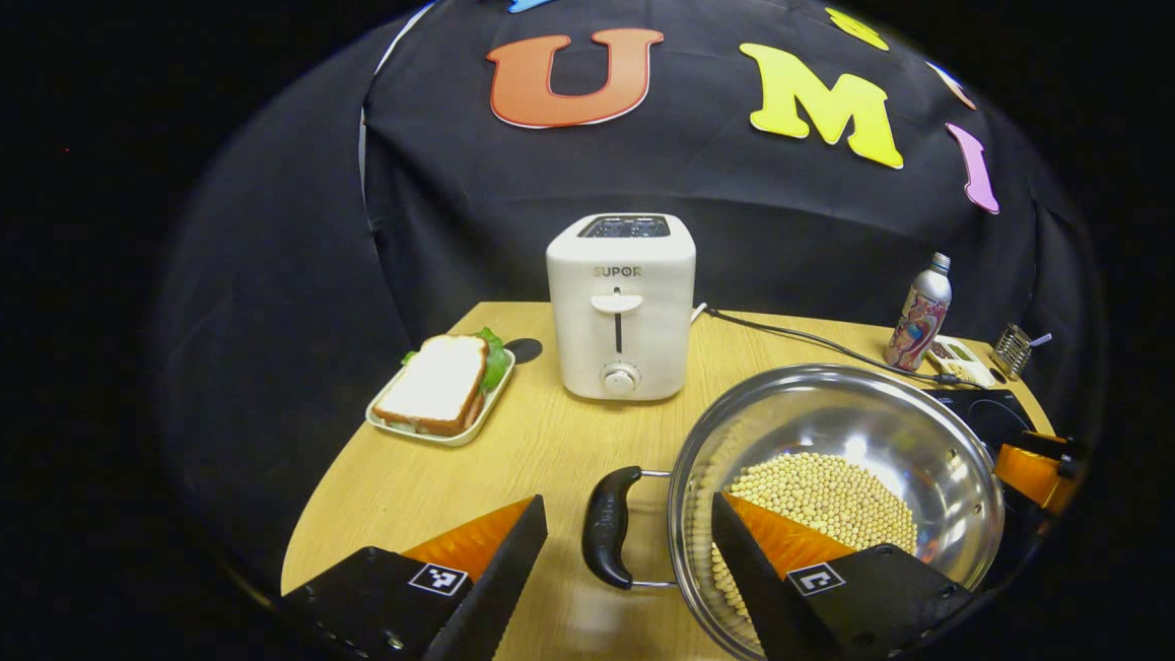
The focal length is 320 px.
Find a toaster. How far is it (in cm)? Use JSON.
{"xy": [620, 301], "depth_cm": 23.0}
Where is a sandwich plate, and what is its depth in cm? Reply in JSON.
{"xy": [440, 388], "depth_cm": 25.9}
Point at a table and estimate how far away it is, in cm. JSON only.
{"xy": [516, 464], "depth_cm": 23.9}
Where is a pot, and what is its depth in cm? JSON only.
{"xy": [836, 492], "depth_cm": 20.1}
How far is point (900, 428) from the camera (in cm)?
21.1
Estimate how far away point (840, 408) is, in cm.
23.4
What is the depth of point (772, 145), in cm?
39.3
